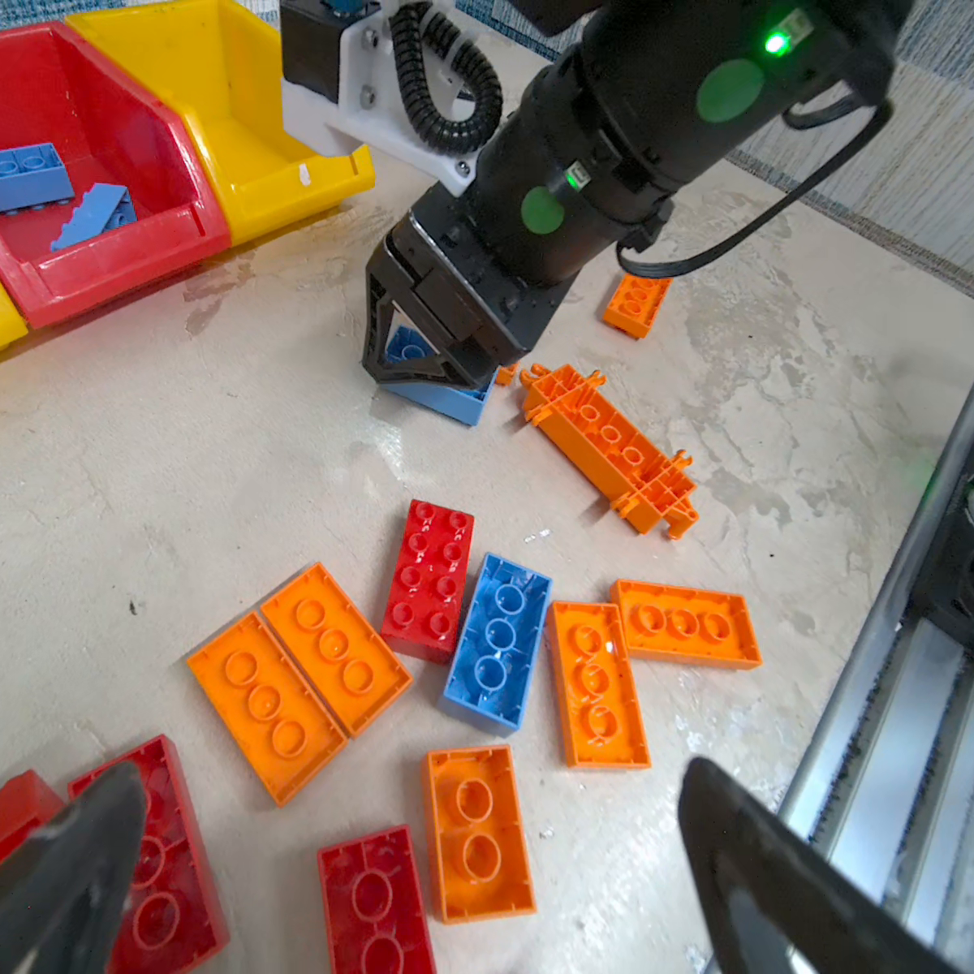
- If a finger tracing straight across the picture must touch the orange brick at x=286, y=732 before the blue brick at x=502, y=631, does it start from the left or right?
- Left
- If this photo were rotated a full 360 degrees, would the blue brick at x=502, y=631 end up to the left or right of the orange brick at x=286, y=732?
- Right
